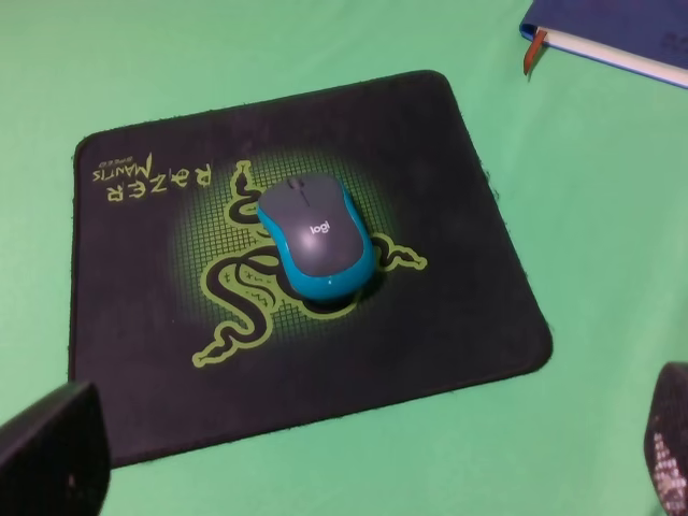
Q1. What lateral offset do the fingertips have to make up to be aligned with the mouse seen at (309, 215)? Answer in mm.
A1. Left 25 mm.

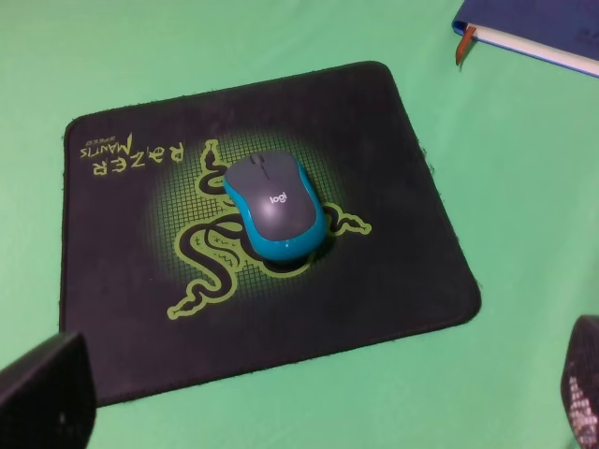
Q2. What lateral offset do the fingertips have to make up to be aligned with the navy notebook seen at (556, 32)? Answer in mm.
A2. Right 199 mm.

